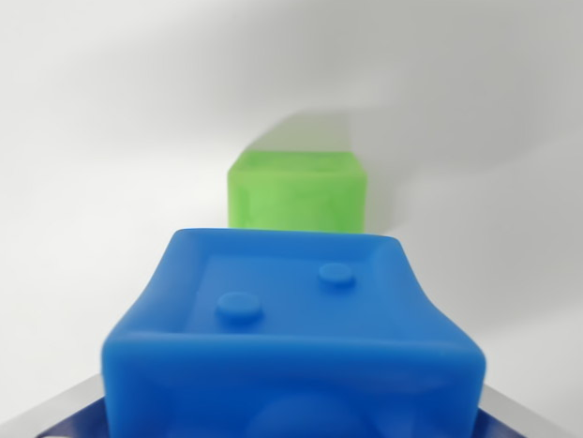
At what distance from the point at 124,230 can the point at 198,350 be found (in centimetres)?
18.7

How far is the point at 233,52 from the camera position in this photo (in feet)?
0.71

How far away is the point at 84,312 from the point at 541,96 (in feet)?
0.83

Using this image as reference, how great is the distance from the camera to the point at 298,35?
0.21 metres

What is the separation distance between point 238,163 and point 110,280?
0.345 feet

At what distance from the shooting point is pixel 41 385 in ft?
0.88

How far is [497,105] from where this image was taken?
22.1 cm

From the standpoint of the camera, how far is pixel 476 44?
214 millimetres

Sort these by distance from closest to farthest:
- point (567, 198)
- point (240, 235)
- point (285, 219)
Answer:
1. point (240, 235)
2. point (285, 219)
3. point (567, 198)

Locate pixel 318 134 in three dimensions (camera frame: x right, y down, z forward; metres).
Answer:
(0.013, -0.040, 0.227)

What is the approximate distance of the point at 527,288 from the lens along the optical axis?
247 millimetres

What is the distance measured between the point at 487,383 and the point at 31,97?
276 mm

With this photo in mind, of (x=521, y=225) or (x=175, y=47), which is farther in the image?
(x=521, y=225)

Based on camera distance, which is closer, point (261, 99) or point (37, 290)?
point (261, 99)

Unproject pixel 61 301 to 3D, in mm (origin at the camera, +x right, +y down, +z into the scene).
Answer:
(-121, 44, 253)

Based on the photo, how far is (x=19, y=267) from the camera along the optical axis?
24.8cm

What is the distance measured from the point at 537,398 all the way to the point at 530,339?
0.125ft

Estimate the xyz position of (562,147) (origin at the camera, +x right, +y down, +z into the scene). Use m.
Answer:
(0.129, -0.034, 0.226)

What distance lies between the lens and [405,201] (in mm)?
235

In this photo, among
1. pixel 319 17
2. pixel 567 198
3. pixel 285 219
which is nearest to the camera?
pixel 285 219

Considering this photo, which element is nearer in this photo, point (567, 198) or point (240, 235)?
point (240, 235)

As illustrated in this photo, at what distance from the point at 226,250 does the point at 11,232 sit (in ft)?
0.62

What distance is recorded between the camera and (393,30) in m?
0.21
